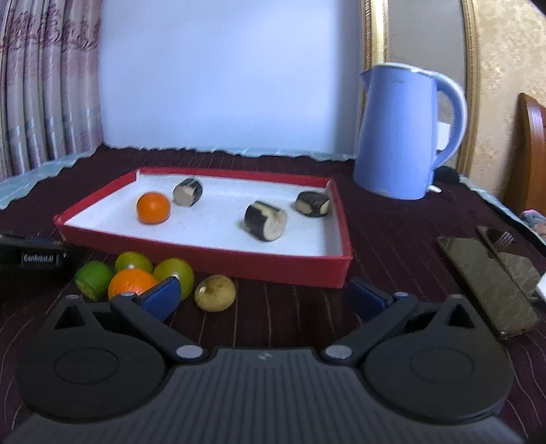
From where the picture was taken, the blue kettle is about 38 centimeters away.
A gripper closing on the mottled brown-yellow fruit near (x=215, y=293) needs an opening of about 3 centimeters.
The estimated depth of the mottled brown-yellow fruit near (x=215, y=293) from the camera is 17 centimeters.
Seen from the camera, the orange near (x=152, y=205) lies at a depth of 28 centimeters.
